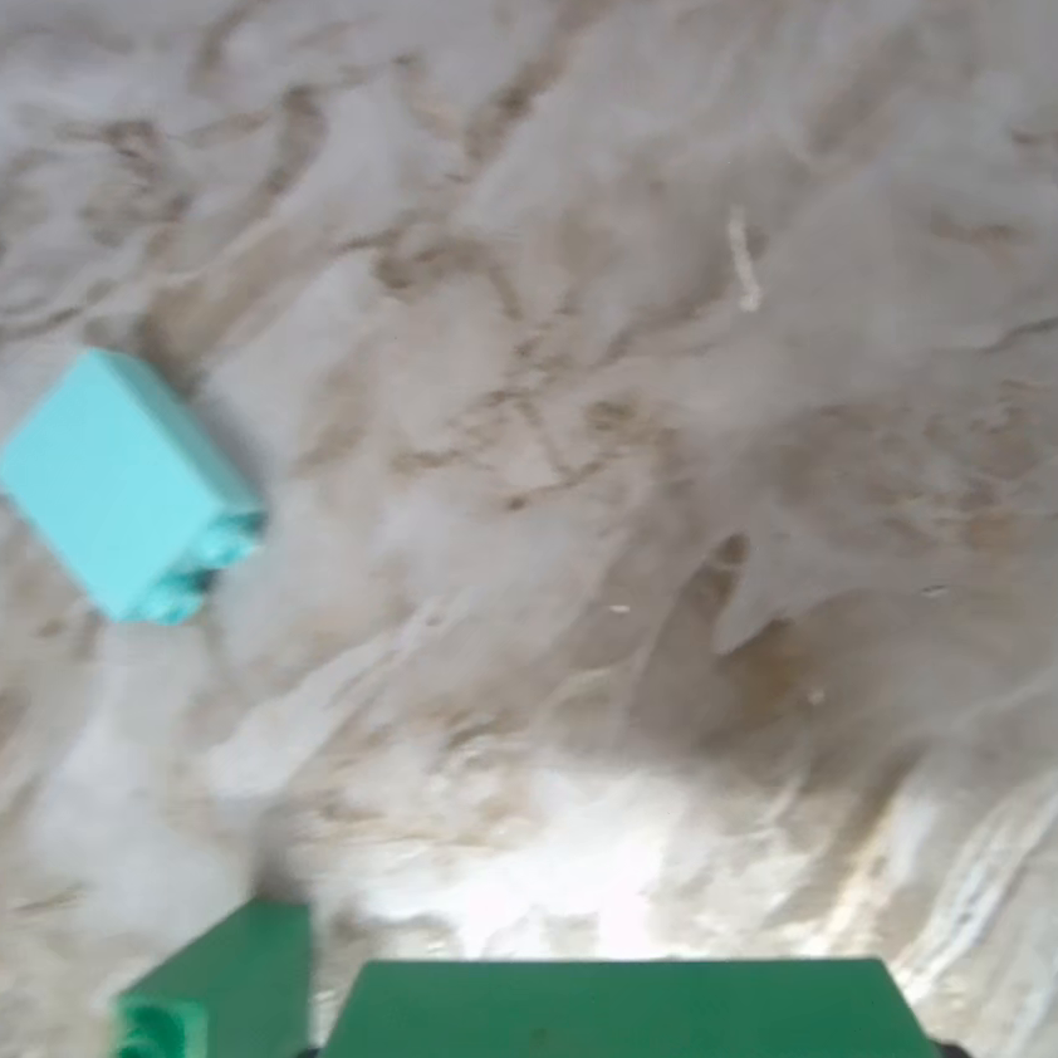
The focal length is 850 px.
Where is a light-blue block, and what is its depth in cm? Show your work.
Location: (135, 498)
Endpoints: (55, 552), (203, 429)
Span in the image = √((203 − 55)² + (552 − 429)²) = 192 px
Physical span ≈ 3.5 cm
Depth = focal length × physical span ÷ span in the image = 850 × 3.5 ÷ 192 = 15.5 cm
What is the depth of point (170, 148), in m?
0.17
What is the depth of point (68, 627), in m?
0.18
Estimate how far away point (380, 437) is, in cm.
16.8
